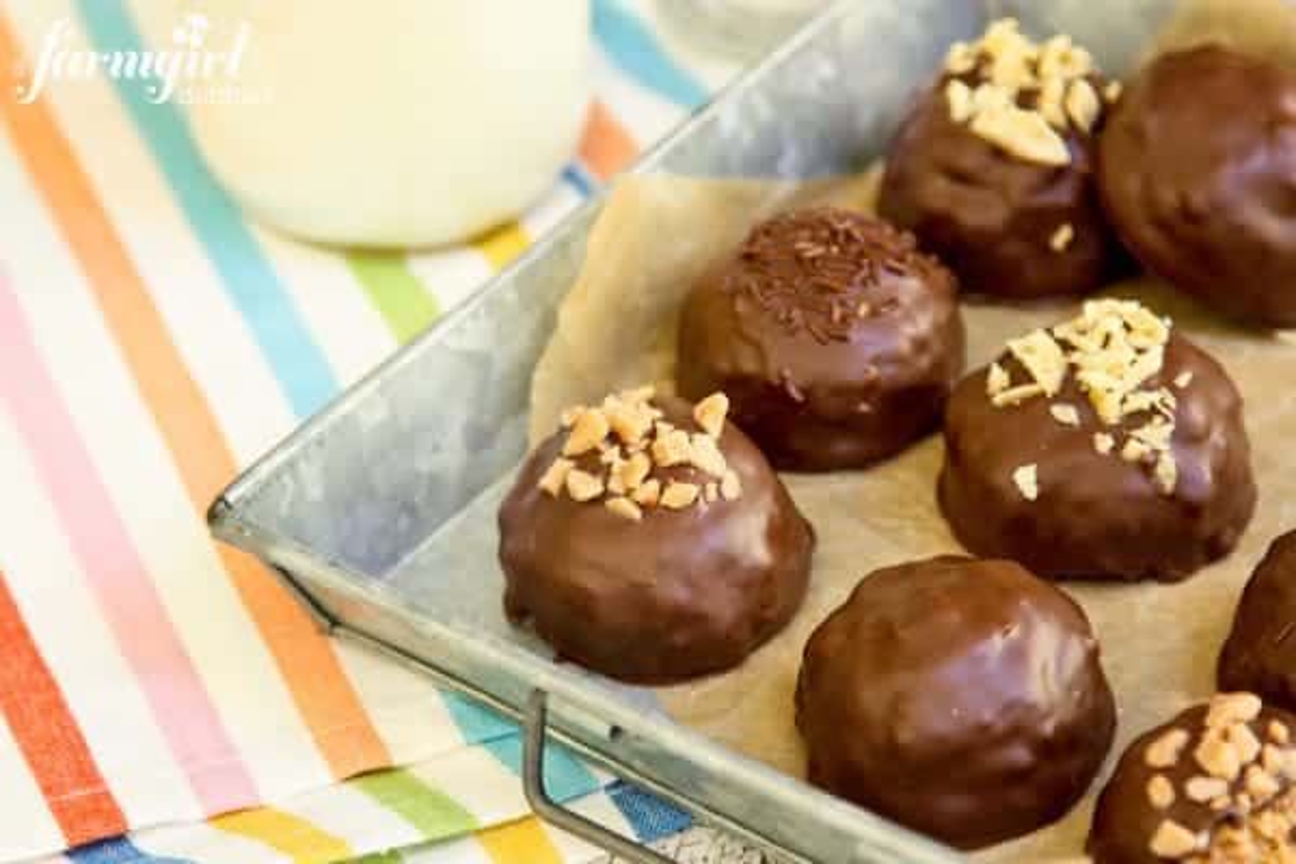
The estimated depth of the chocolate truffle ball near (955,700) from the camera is 39cm.
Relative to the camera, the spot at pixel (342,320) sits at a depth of 50cm.
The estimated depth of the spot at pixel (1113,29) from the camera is 51cm.
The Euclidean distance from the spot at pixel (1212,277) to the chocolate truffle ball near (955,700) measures 11cm.
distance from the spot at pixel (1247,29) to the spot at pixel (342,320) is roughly 16cm
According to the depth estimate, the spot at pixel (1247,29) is 49cm from the camera.
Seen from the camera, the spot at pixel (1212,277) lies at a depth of 47cm.
